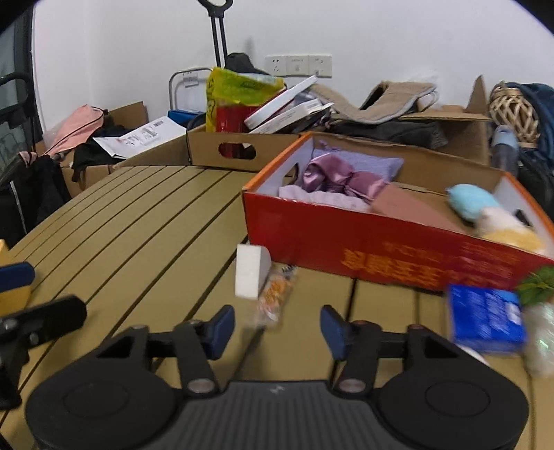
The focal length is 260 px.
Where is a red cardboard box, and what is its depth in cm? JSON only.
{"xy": [364, 245], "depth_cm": 19.3}
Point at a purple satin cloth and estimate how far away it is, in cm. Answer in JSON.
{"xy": [328, 172], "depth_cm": 28.5}
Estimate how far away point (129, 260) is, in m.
0.26
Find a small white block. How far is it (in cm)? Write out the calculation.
Position in the image: (252, 258)
Edges: (251, 299), (254, 245)
Apparent size = sqrt((254 - 251)^2 + (299 - 245)^2) = 54 px
Real size ≈ 4.5 cm
Depth = focal length * real size / apparent size = 260 * 4.5 / 54 = 21.7 cm
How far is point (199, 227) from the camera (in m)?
0.30
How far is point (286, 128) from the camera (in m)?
0.39
